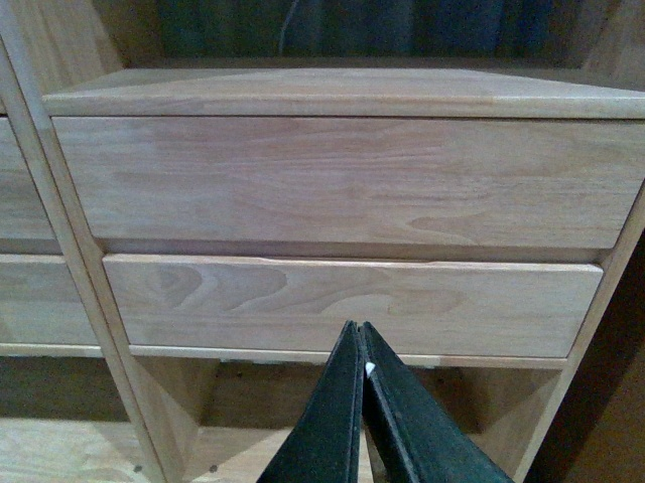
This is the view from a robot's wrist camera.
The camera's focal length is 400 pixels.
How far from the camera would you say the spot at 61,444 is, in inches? Looks like 32.2 inches.
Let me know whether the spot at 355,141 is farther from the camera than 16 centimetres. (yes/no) yes
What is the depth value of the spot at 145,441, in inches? 24.4 inches or so.
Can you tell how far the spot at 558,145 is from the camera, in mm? 355 millimetres.
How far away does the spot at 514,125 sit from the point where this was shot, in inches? I'd say 13.7 inches.
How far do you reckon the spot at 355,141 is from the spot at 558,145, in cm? Close to 18.1 centimetres.
